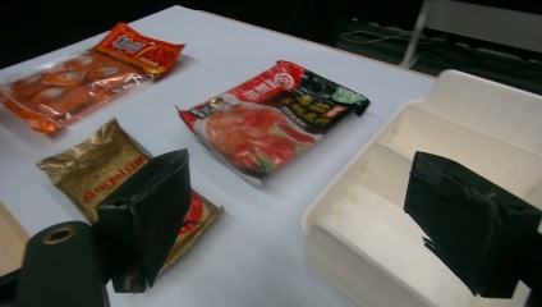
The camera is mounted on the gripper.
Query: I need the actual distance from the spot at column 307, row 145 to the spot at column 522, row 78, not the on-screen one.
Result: 196.9 cm
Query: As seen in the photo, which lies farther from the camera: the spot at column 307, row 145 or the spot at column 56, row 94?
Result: the spot at column 56, row 94
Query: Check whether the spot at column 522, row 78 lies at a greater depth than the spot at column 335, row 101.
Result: yes
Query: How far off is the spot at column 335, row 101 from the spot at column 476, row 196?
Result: 30.9 cm
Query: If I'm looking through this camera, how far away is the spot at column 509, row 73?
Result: 164.3 cm
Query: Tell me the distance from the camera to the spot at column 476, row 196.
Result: 6.6 cm
